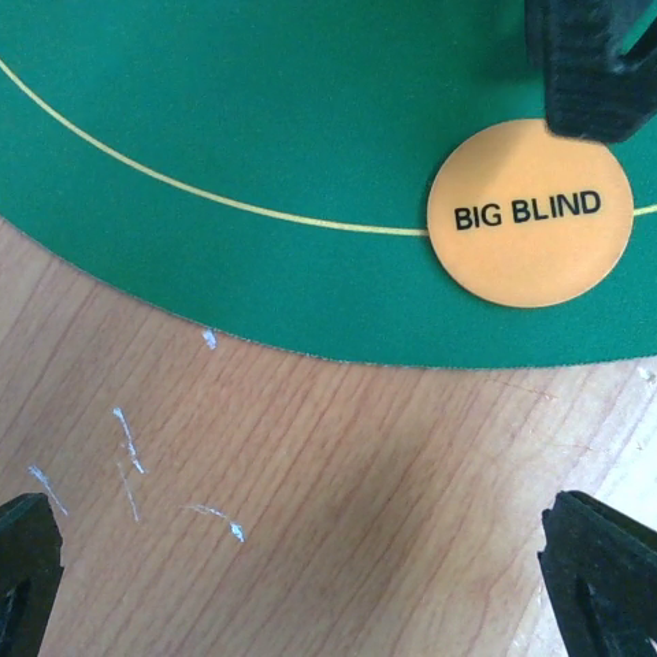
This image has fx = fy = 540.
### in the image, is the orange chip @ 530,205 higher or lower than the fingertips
higher

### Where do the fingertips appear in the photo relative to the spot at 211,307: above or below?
below

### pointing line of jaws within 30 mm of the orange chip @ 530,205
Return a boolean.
false

